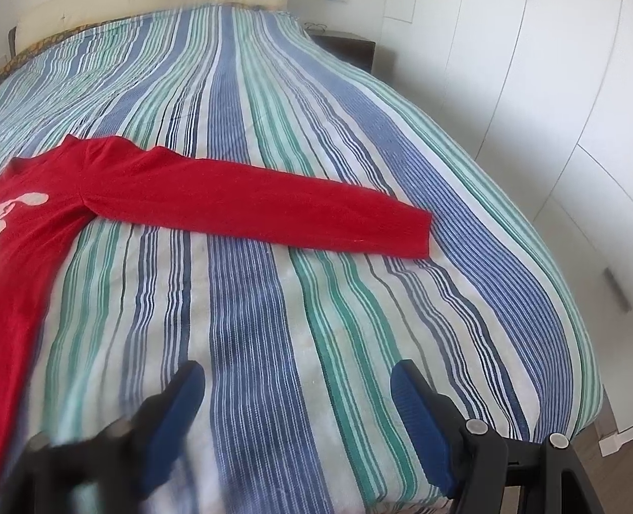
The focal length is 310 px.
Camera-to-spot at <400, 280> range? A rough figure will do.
254 mm
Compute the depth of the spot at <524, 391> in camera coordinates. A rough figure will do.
172 mm
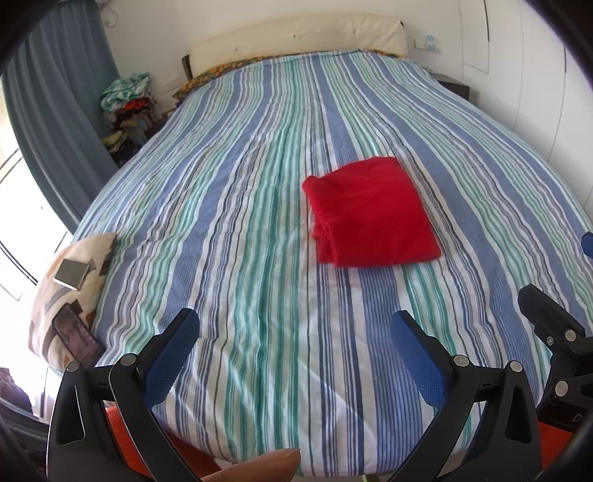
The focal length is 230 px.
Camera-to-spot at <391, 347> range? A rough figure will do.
243 mm
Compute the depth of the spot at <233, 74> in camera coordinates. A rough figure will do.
1217 mm
